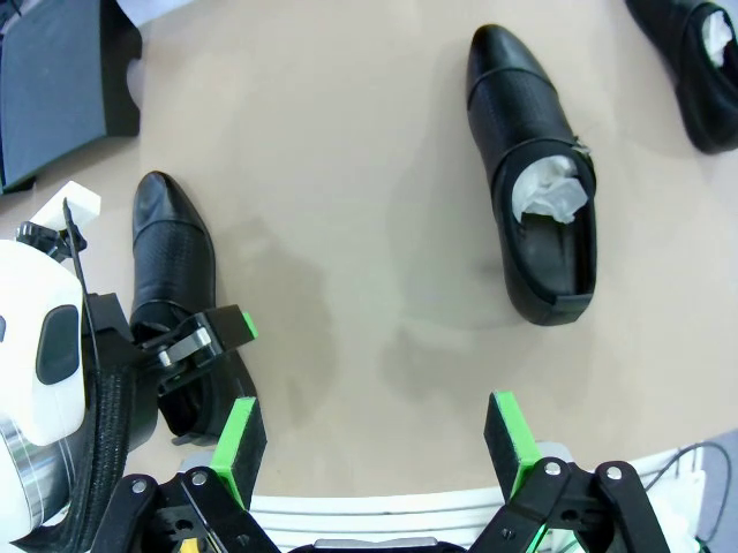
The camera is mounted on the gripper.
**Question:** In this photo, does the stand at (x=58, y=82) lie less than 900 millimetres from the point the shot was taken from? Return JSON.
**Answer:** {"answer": true}

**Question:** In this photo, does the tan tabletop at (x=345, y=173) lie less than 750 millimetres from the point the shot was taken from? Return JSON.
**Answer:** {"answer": true}

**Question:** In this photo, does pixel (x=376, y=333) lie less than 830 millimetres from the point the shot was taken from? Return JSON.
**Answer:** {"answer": true}

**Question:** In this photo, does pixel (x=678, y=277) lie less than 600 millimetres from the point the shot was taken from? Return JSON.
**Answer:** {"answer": true}

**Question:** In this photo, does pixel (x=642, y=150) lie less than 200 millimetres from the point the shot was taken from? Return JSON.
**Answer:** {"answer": false}

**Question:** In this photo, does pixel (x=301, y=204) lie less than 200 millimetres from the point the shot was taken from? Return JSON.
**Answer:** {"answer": false}

